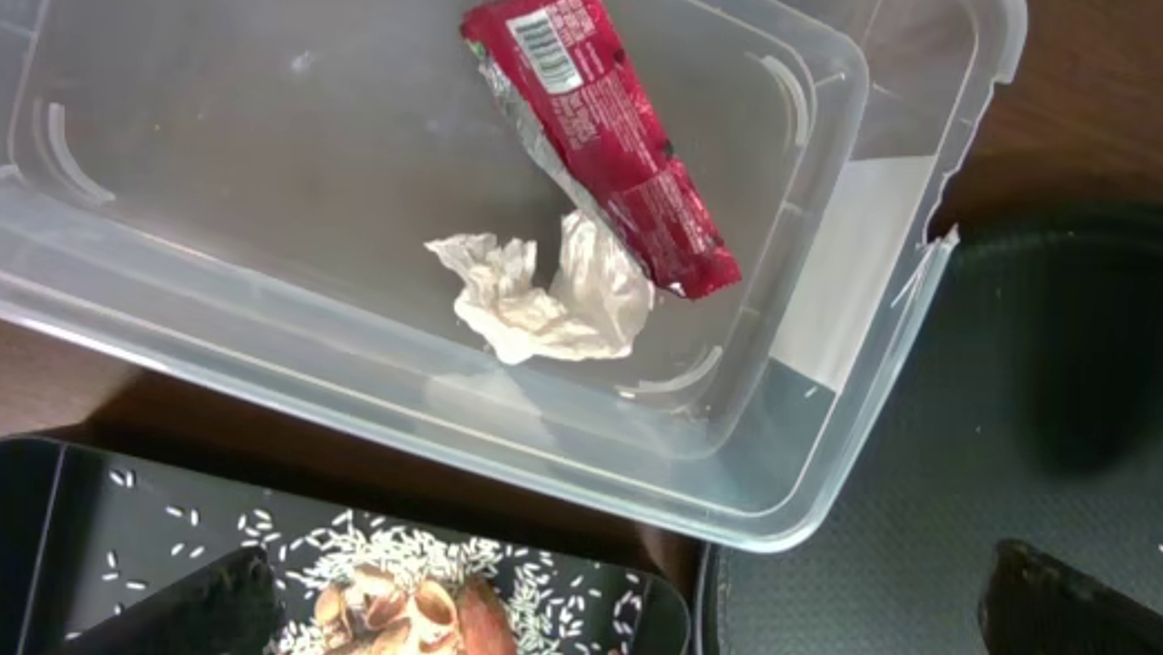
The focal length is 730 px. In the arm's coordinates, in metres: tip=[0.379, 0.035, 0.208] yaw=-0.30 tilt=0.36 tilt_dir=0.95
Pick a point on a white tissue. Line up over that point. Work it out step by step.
White tissue: at (573, 324)
Spot straight below the gripper: (577, 360)
Offset right in the image ≈ -0.001 m
Offset up in the image ≈ 0.013 m
Image right, in the arm's axes = (cos(yaw), sin(yaw)) = (cos(-0.30), sin(-0.30)) = (0.955, -0.296)
Image up, in the arm's axes = (-sin(yaw), cos(yaw)) = (0.296, 0.955)
Move = offset right × image right + offset up × image up = -0.001 × (0.955, -0.296) + 0.013 × (0.296, 0.955) = (0.003, 0.013) m
New position = tip + move = (0.379, 0.035) + (0.003, 0.013) = (0.382, 0.048) m
Distance to move = √(0.003² + 0.013²) = 0.013 m
Lined up before moving (within 0.02 m)? 0.013 < 0.02, so yes
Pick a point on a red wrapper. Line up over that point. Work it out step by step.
Red wrapper: at (573, 99)
Spot straight below the gripper: (577, 360)
Offset right in the image ≈ -0.001 m
Offset up in the image ≈ 0.097 m
Image right, in the arm's axes = (cos(yaw), sin(yaw)) = (cos(-0.30), sin(-0.30)) = (0.955, -0.296)
Image up, in the arm's axes = (-sin(yaw), cos(yaw)) = (0.296, 0.955)
Move = offset right × image right + offset up × image up = -0.001 × (0.955, -0.296) + 0.097 × (0.296, 0.955) = (0.028, 0.093) m
New position = tip + move = (0.379, 0.035) + (0.028, 0.093) = (0.407, 0.128) m
Distance to move = √(0.028² + 0.093²) = 0.097 m
Lined up before moving (within 0.02 m)? 0.097 ≥ 0.02, so no
